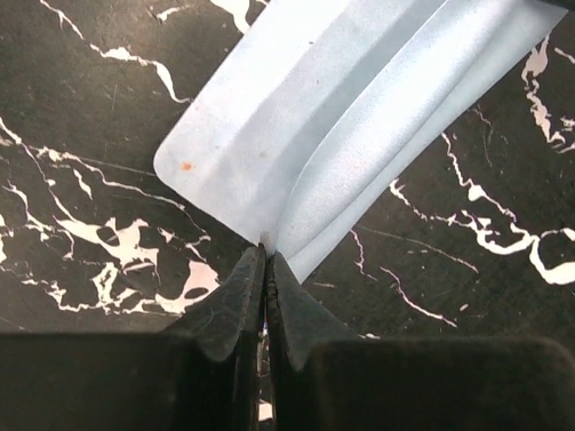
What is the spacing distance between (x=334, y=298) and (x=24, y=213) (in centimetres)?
13.1

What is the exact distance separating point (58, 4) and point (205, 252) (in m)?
0.10

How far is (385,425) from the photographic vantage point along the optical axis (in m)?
0.03

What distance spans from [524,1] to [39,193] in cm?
17.5

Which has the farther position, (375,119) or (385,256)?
(385,256)

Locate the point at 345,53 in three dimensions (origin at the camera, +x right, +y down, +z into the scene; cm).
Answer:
(2.1, -6.0, 16.4)

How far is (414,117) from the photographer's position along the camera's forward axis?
14.0cm

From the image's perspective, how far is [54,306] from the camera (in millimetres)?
179

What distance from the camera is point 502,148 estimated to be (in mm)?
191

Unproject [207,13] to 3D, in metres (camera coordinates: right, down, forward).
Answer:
(-0.028, -0.070, 0.151)

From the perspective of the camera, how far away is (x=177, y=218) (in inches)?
6.91

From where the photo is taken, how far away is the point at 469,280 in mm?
212

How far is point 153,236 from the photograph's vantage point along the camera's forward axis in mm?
176

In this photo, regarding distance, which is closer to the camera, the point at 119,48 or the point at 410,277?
the point at 119,48

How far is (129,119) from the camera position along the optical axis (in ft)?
0.52

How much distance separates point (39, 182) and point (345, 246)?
124 millimetres

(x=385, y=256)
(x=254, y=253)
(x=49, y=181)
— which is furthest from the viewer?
(x=385, y=256)

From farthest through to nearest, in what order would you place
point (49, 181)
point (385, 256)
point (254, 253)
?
point (385, 256) > point (49, 181) > point (254, 253)

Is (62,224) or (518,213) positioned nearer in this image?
(62,224)

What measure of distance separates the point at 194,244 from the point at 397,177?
0.09 m

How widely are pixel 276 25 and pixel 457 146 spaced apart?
0.09 meters

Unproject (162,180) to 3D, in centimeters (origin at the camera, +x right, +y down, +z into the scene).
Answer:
(-4.8, -1.4, 16.9)

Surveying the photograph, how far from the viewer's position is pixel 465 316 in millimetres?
220
